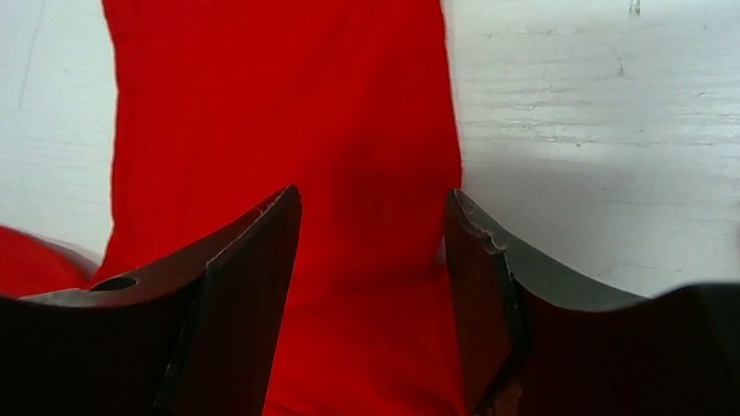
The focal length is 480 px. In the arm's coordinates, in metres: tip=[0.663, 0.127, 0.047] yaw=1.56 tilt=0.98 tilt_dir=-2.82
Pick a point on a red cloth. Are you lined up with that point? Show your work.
Red cloth: pixel (281, 57)
Spot straight below the gripper: (399, 195)
Offset right in the image ≈ -0.050 m
Offset up in the image ≈ 0.051 m
Image right, in the arm's axes = (cos(yaw), sin(yaw)) = (cos(1.56), sin(1.56)) = (0.011, 1.000)
Image up, in the arm's axes = (-sin(yaw), cos(yaw)) = (-1.000, 0.011)
Move = offset right × image right + offset up × image up = -0.050 × (0.011, 1.000) + 0.051 × (-1.000, 0.011) = (-0.052, -0.049) m
Target = tip + move = (0.663, 0.127) + (-0.052, -0.049) = (0.611, 0.078) m
Distance to move = √((-0.052)² + (-0.049)²) = 0.071 m
Lined up (within 0.02 m)? 0.071 ≥ 0.02, so no
